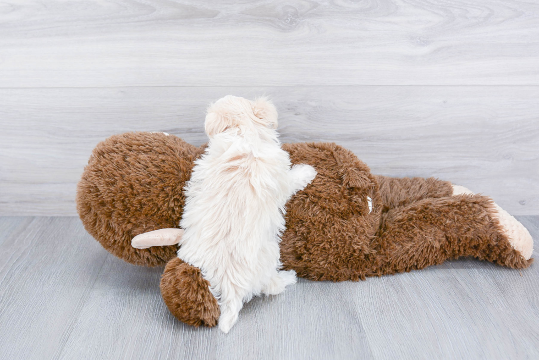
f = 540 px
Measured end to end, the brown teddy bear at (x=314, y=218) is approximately 58.0 cm.
